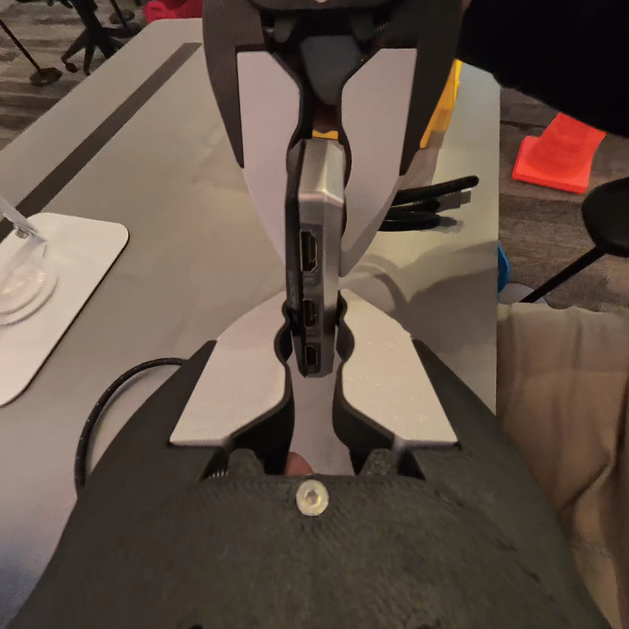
| the grey desk at x=163, y=190 observed depth (inches) | 14.1 |
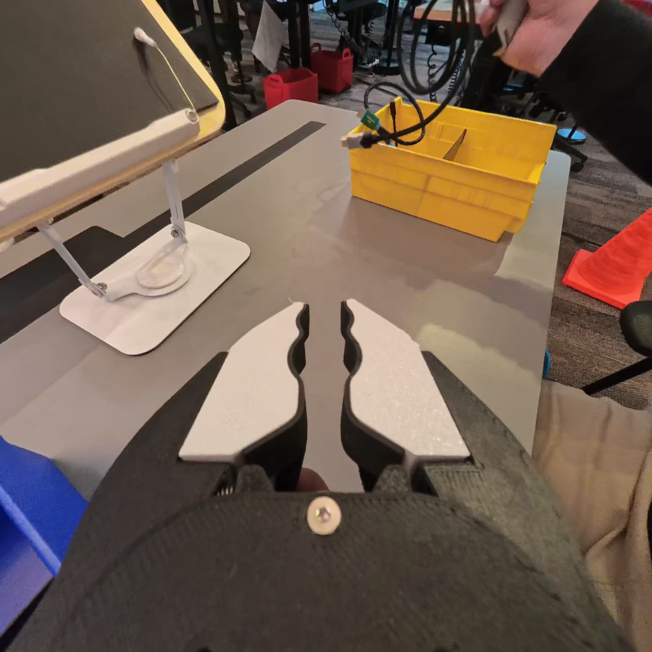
| the stand at x=88, y=106 observed depth (inches) | 9.6 |
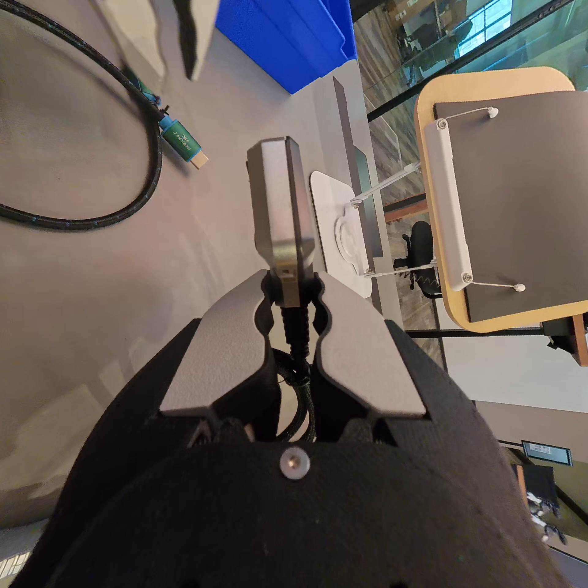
| the black panel at x=509, y=191 observed depth (inches) | 12.8 |
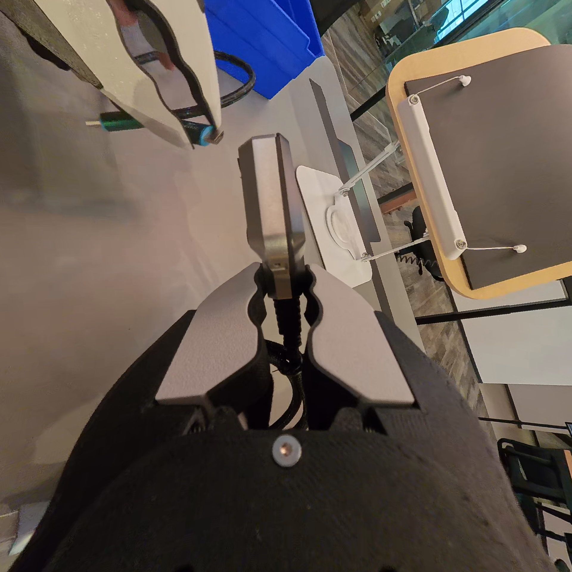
| the plug at x=208, y=138 observed depth (inches) | 6.9 |
